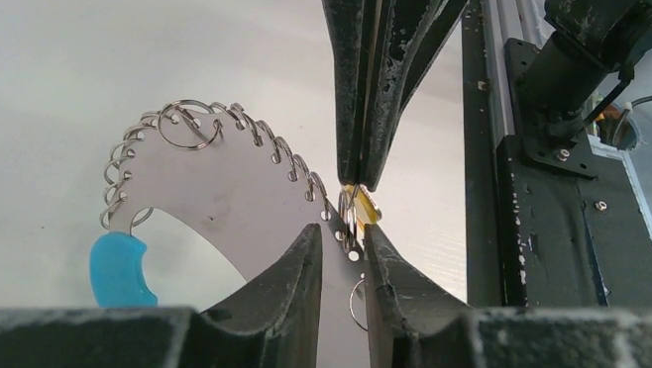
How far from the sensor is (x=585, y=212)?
0.34 metres

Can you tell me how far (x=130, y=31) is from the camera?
38.0 cm

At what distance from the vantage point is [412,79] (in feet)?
0.46

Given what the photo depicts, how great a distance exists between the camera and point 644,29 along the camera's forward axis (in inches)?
12.07

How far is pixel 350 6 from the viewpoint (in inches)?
4.13

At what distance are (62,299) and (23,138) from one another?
0.12 m

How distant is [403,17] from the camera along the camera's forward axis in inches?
4.06

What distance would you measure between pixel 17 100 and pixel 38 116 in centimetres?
2.2

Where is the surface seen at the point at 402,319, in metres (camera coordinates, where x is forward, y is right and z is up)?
(0.069, 0.013, -0.022)

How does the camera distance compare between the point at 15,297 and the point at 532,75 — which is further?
the point at 532,75

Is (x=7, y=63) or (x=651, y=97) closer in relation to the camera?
(x=7, y=63)

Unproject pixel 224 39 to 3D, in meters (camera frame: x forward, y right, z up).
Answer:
(0.398, -0.093, 0.134)

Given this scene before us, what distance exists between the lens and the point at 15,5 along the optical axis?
373 millimetres

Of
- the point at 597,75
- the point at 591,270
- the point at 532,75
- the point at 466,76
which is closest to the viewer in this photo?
the point at 591,270

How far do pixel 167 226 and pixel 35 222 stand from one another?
7.3 centimetres

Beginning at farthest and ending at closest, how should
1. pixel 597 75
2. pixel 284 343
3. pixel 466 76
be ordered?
pixel 466 76
pixel 597 75
pixel 284 343

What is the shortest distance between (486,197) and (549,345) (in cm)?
34.2

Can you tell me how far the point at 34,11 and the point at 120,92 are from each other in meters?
0.12

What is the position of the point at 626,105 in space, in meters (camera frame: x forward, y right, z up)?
(0.439, 0.323, 0.085)

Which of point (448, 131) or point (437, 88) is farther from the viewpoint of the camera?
point (437, 88)

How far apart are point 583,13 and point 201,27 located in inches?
12.99

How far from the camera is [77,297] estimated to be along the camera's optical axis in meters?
0.23

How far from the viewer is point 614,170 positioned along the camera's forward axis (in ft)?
1.24
